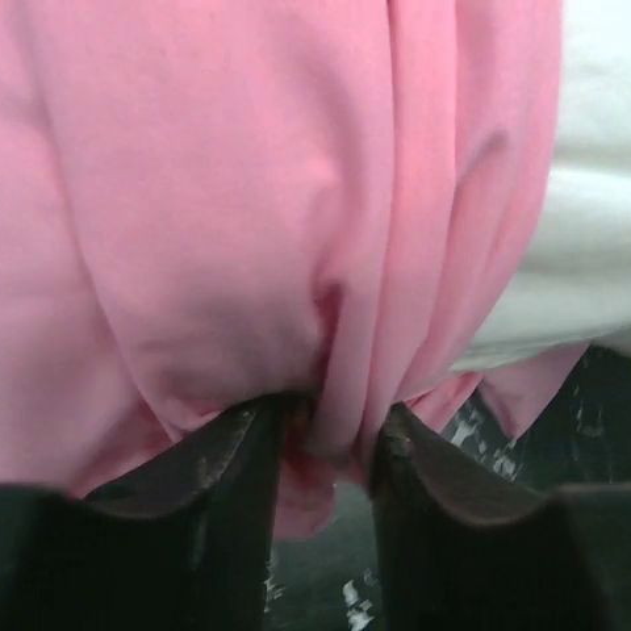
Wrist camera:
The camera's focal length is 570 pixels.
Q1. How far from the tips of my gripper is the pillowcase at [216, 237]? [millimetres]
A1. About 58 mm

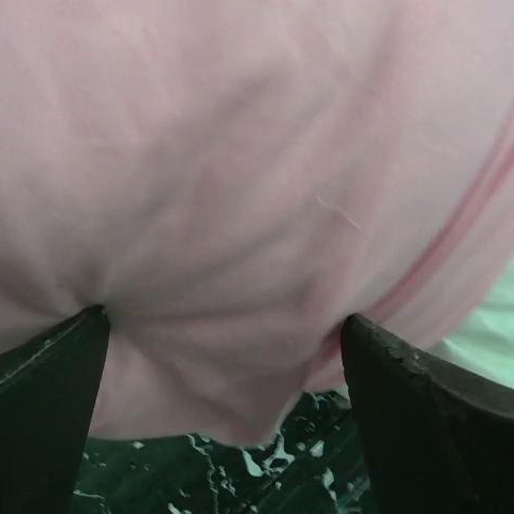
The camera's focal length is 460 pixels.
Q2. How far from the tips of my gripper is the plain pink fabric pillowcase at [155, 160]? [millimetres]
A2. About 53 mm

